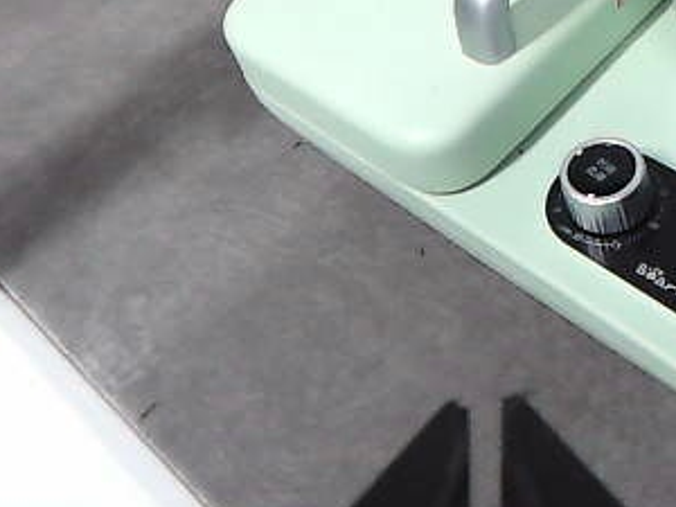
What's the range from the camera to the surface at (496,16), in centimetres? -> Its depth is about 39.2 centimetres.
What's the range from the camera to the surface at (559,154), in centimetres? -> Its depth is about 40.8 centimetres.
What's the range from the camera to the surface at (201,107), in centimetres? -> Its depth is about 59.2 centimetres.
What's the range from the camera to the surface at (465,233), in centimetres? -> Its depth is about 41.1 centimetres.
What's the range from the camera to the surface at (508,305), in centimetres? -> Its depth is about 44.3 centimetres.
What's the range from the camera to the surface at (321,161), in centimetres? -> Its depth is about 53.4 centimetres.
